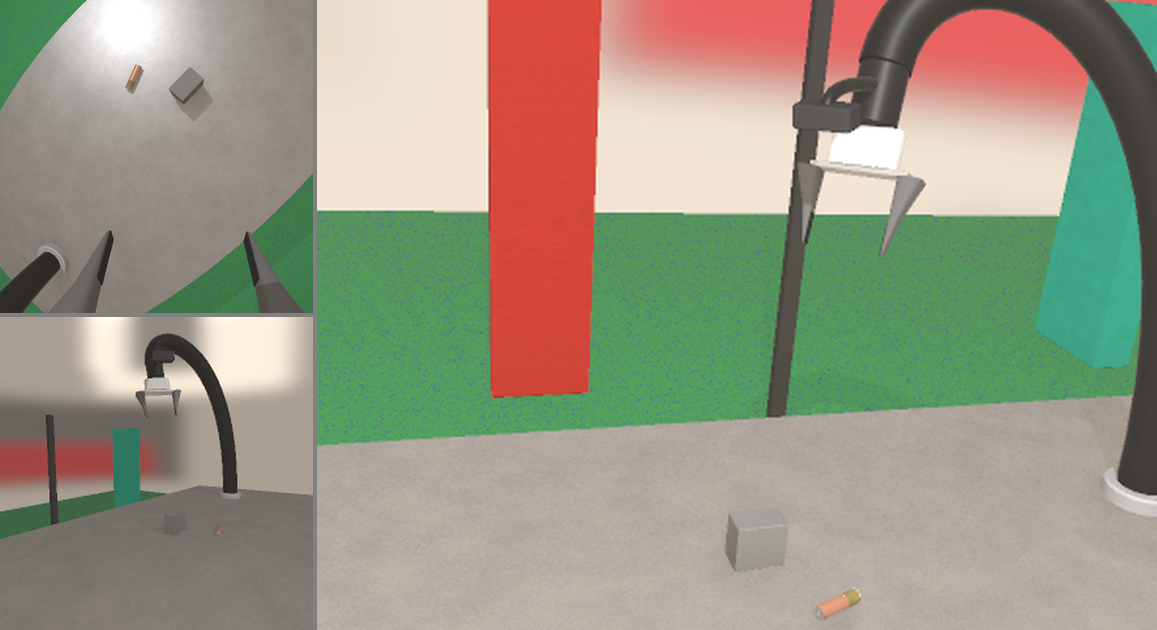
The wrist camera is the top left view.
Left/right offset of the battery with respect to the end effector?
Answer:
9.0 cm left
Tell me if the tool tip is pointed at the block with no more than 1.7 cm of miss.
Answer:
no
Give the along-axis distance from the fingertip plane to the block.
Answer:
around 29.1 cm
Along the gripper's pointing direction, how far is the fingertip plane from the battery?
Answer:
around 34.1 cm
